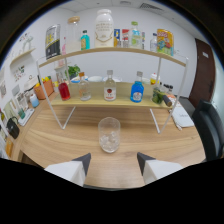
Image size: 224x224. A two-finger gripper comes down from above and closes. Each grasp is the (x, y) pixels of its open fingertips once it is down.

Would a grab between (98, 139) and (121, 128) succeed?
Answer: Yes

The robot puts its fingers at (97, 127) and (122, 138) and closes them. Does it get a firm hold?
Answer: Yes

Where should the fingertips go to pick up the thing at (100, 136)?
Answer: [[95, 132], [123, 130]]

